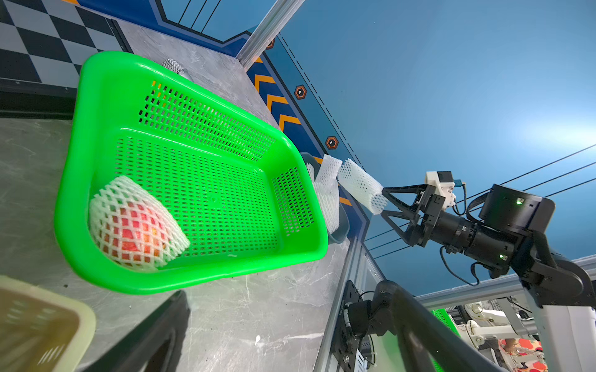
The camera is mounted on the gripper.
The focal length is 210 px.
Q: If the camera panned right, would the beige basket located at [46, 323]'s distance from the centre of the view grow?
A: yes
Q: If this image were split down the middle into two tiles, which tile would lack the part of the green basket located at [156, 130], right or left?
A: right
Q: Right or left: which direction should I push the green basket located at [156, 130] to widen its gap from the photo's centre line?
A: left
